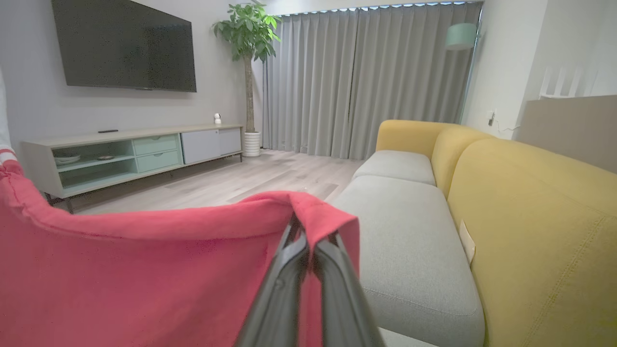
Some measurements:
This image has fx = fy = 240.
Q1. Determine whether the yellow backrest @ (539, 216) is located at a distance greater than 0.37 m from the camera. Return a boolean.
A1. True

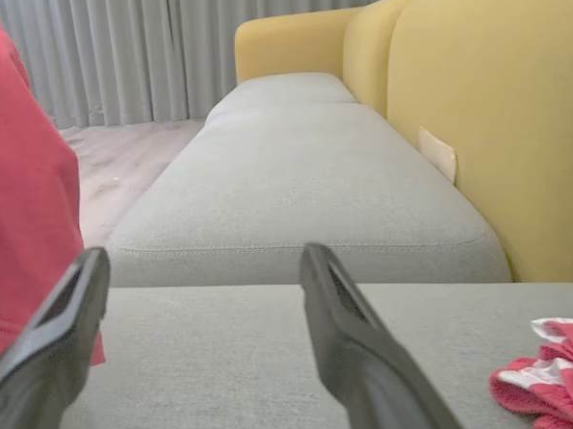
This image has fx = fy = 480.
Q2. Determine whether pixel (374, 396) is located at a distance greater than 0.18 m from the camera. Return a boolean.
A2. False

